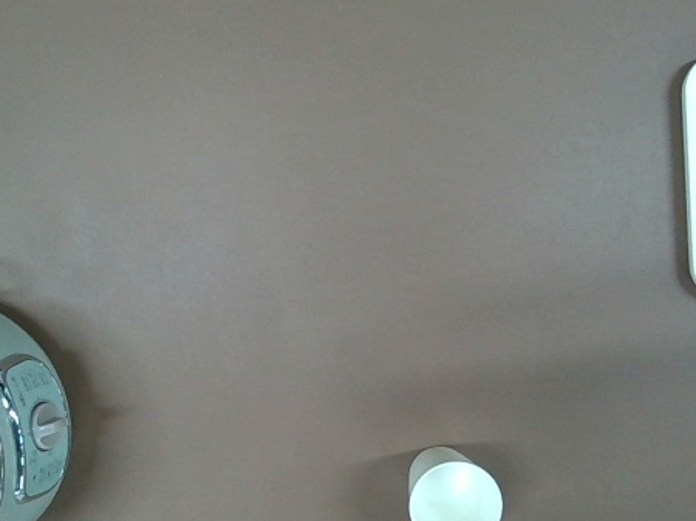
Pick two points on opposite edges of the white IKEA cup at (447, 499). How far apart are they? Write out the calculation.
Real size ≈ 7.7 cm
Opposite edges: (410, 499), (501, 499)
Size in pixels = 501 − 410 = 91 px
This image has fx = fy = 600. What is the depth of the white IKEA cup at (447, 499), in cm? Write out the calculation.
Depth = focal length × real size ÷ size in pixels = 600 × 7.7 ÷ 91 = 50.8 cm
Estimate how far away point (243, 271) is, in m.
0.568
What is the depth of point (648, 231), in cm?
55.3
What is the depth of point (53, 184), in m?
0.566
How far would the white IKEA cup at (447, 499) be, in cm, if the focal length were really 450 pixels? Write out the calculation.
Depth = focal length × real size ÷ size in pixels = 450 × 7.7 ÷ 91 = 38.1 cm
